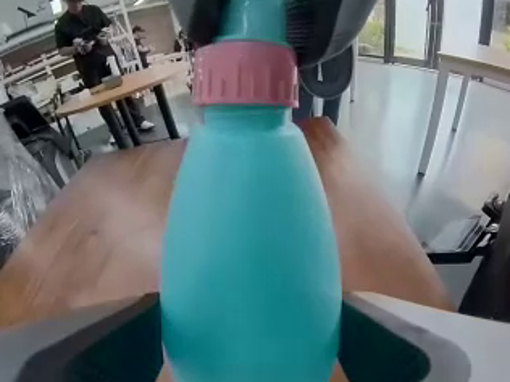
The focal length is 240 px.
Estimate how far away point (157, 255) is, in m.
0.276
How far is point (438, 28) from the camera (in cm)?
276.4
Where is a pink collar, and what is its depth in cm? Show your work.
Position in the image: (244, 76)
Edges: (194, 74), (296, 74)
Size in the image = 296 - 194 = 102 px
Physical size ≈ 3.4 cm
Distance = focal length × physical size / size in the image = 240 × 3.4 / 102 = 8.0 cm
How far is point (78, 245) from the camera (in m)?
0.305
